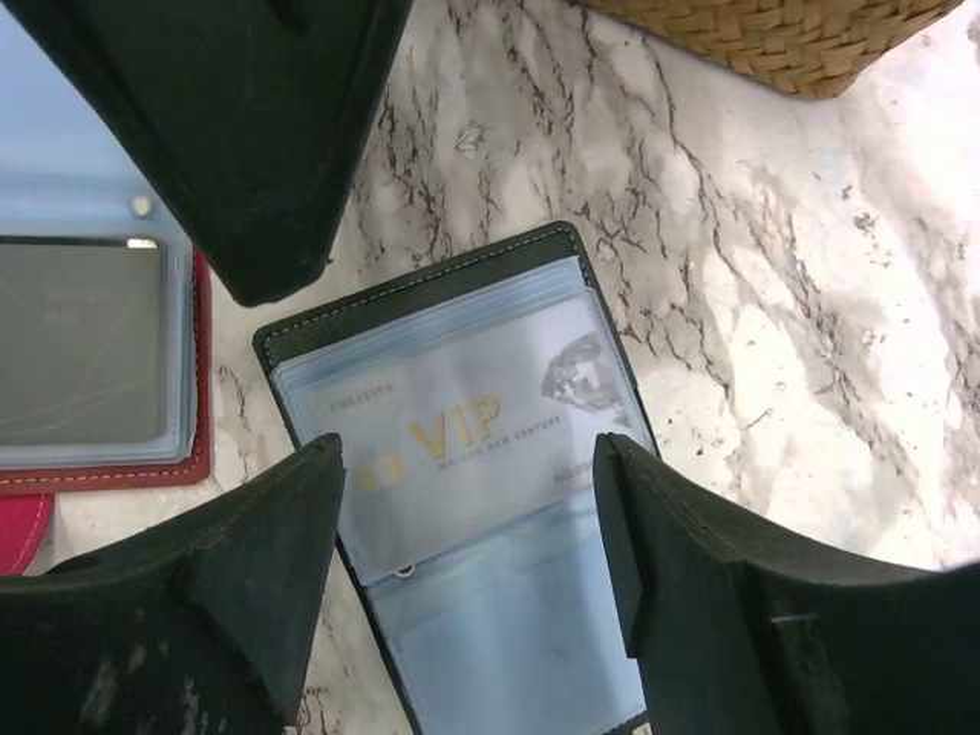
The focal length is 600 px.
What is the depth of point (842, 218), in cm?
21.4
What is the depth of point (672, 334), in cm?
20.0
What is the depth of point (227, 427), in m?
0.17
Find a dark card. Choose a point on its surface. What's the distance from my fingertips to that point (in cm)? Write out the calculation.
Where the fingertips would meet: pixel (471, 450), depth ≈ 14.9 cm
Dark card: pixel (83, 382), depth ≈ 15.4 cm
Forward = object depth − fingertip depth = 15.4 − 14.9 = 0.5 cm
Right of the fingertips ≈ -10.1 cm
Down from the fingertips ≈ -1.7 cm
Distance = √(forward² + right² + down²) = √(0.5² + (-10.1)² + (-1.7)²) = 10.3 cm
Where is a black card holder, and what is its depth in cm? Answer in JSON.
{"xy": [342, 320], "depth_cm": 17.5}
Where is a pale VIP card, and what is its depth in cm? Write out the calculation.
Position in the image: (467, 435)
Edge pixels: (442, 345), (507, 520)
Span in the image = √((507 − 442)² + (520 − 345)²) = 187 px
Physical span ≈ 5.5 cm
Depth = focal length × physical span ÷ span in the image = 600 × 5.5 ÷ 187 = 17.6 cm
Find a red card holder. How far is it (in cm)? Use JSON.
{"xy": [192, 470], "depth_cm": 16.8}
